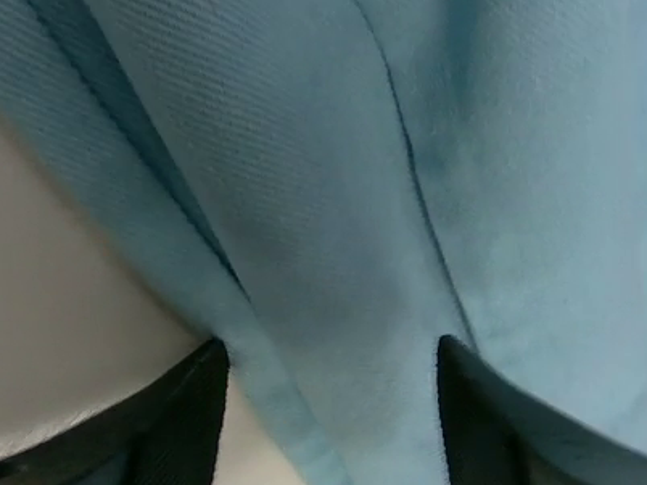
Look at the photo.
- Give me the direct distance from the blue cloth at pixel (322, 286) to pixel (335, 142). No need to be exact.
- about 0.03 m
- Give me the depth of the blue cloth at pixel (322, 286). No need to be exact.
- about 0.15 m
- What's the camera depth reading for pixel (335, 142)? No need to be exact.
- about 0.14 m
- Please estimate how far pixel (102, 416) lies from pixel (197, 45). No need to be exact.
- about 0.06 m
- How far away does pixel (84, 445) sit from the point where this was shot? No need to be exact.
- about 0.08 m
- Depth of pixel (197, 45) from the viewer? No need to be exact.
- about 0.11 m
